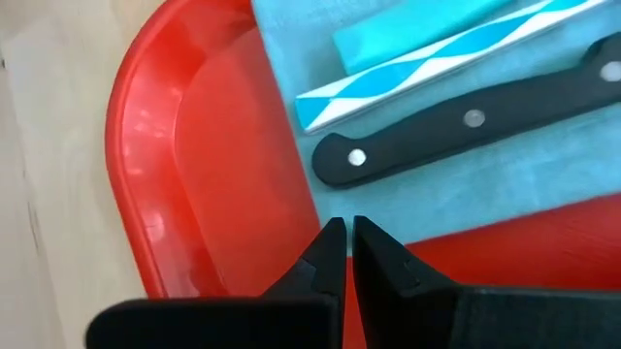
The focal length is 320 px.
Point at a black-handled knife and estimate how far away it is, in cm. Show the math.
Position in the image: (509, 108)
Opposite edges: (465, 95), (482, 145)
Span in the image = √((482 − 465)² + (145 − 95)²) = 53 px
True span ≈ 1.7 cm
Depth = focal length × true span / span in the image = 320 × 1.7 / 53 = 10.3 cm
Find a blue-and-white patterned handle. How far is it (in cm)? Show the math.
Position in the image: (343, 97)
Opposite edges: (444, 39), (456, 67)
Span in the image = √((456 − 444)² + (67 − 39)²) = 30 px
True span ≈ 1.0 cm
Depth = focal length × true span / span in the image = 320 × 1.0 / 30 = 10.7 cm
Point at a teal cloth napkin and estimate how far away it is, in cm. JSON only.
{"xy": [550, 168], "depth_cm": 9.8}
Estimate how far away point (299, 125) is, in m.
0.121
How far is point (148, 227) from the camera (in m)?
0.126
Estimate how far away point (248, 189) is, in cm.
13.9
